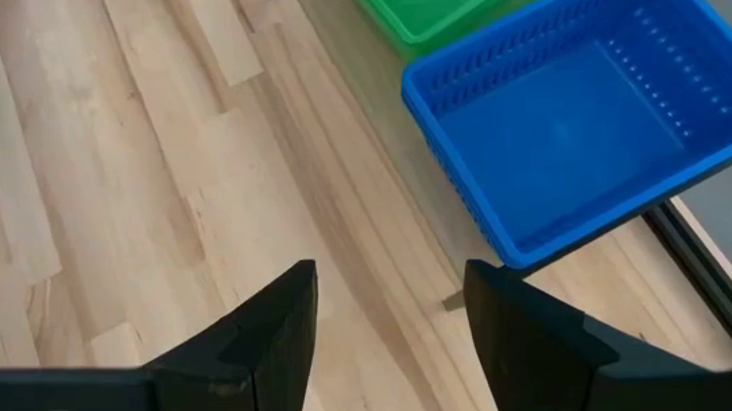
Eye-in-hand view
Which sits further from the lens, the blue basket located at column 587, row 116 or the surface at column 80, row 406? The blue basket located at column 587, row 116
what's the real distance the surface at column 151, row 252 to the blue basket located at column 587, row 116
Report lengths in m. 0.401 meters
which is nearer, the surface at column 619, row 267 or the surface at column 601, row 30 The surface at column 601, row 30
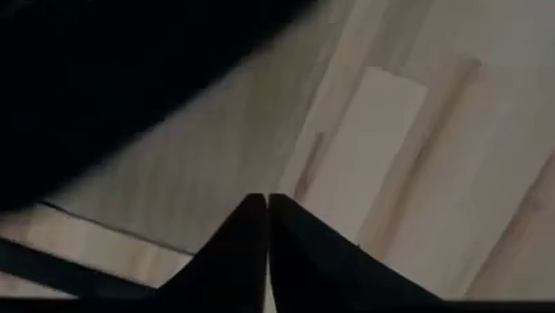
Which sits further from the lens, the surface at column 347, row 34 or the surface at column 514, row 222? The surface at column 514, row 222
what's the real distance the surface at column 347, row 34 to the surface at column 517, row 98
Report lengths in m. 0.115 meters
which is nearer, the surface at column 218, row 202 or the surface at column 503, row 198 The surface at column 218, row 202
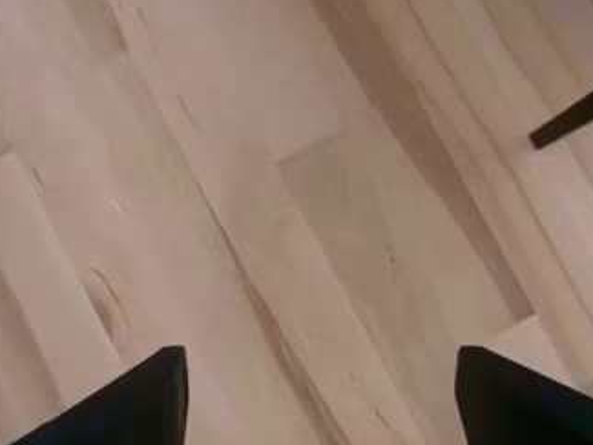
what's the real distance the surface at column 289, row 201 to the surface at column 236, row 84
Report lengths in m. 0.078 meters
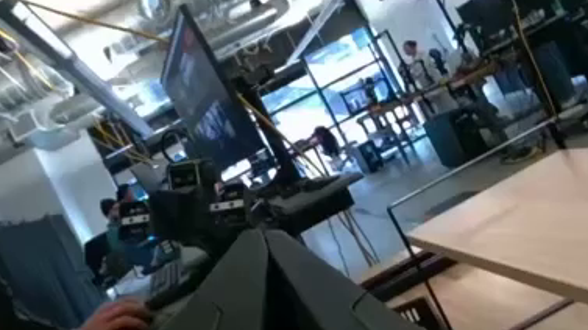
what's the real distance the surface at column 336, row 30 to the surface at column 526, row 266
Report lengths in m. 5.086 meters
